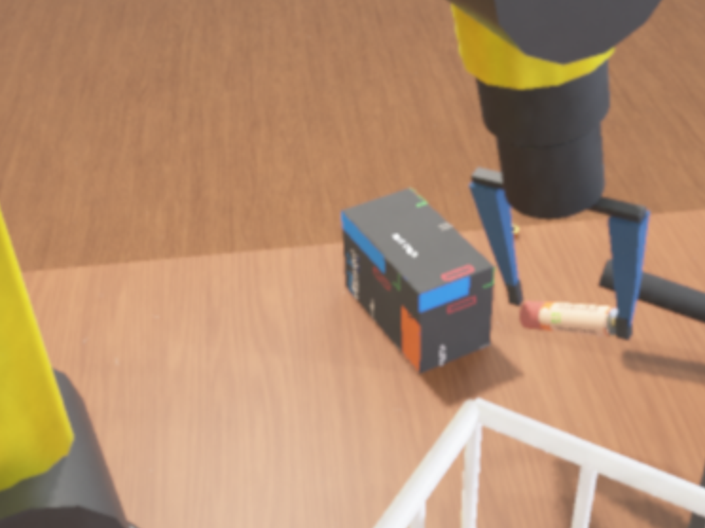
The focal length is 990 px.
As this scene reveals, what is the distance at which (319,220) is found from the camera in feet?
6.542

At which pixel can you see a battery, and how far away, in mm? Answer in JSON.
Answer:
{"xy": [569, 318], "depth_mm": 624}

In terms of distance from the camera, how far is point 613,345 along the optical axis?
0.768 meters

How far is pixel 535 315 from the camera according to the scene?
2.107 ft

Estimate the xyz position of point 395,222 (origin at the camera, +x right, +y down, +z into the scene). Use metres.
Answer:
(0.033, -0.033, 0.771)

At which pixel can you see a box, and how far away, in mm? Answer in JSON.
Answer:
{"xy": [417, 279], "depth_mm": 715}

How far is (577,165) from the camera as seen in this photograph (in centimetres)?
51.9

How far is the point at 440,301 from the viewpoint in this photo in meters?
0.716

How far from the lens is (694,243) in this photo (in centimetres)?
86.7

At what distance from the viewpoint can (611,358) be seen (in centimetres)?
75.6

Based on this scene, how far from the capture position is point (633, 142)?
2.185 metres
